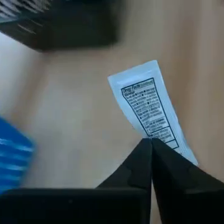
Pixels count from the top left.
the narrow flat bandage packet at pixel (149, 112) → pixel (114, 178) length	5.6 cm
front-most of pixel (61, 126), the narrow flat bandage packet at pixel (149, 112)	the narrow flat bandage packet at pixel (149, 112)
depth to pixel (76, 150)	15.2 cm
spatial distance pixel (76, 150) to pixel (22, 162)	3.9 cm
